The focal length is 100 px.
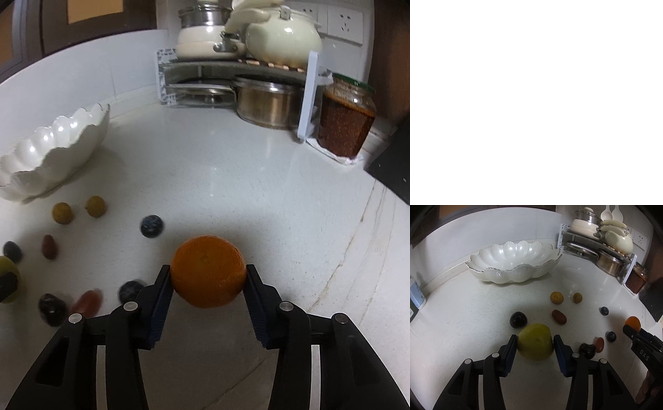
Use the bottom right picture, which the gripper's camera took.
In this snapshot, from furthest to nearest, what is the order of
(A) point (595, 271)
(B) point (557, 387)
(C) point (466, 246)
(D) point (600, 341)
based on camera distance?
(A) point (595, 271), (C) point (466, 246), (D) point (600, 341), (B) point (557, 387)

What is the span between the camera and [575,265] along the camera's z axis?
1.127 ft

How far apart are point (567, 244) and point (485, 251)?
0.39 m

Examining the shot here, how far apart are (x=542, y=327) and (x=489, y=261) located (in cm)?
32.4

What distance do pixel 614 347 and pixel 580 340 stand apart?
0.08 m

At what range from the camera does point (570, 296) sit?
217mm

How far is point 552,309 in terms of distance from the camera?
0.626 feet

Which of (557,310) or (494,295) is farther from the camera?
(494,295)

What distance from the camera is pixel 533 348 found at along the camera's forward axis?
0.306ft

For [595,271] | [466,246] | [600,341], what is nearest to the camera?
[600,341]

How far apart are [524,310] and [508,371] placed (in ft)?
0.43

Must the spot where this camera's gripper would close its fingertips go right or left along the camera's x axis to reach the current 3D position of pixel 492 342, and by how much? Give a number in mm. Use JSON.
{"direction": "left", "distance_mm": 70}

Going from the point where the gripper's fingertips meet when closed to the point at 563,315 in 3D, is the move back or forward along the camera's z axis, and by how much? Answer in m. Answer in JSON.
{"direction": "forward", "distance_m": 0.038}

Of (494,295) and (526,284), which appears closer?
(494,295)

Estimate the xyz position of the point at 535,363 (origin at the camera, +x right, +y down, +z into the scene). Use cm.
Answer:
(-0.1, 7.5, 12.7)

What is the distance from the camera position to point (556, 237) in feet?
1.48

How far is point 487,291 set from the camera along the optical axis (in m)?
0.22

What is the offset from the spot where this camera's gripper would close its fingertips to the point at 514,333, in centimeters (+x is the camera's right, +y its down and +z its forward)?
(-3.4, 0.2, 2.6)

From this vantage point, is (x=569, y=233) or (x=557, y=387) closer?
(x=557, y=387)

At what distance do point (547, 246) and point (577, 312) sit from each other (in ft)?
0.87

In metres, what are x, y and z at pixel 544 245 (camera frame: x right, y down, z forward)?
(0.034, -0.247, 0.300)

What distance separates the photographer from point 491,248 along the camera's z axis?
29.2cm

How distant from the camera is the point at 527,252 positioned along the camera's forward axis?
33.1 centimetres

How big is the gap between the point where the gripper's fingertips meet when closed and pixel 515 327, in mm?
42

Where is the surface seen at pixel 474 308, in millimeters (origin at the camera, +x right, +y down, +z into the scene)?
(-137, -8, 186)

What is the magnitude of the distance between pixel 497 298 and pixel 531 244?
0.28 metres

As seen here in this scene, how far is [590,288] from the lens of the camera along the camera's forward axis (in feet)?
0.81
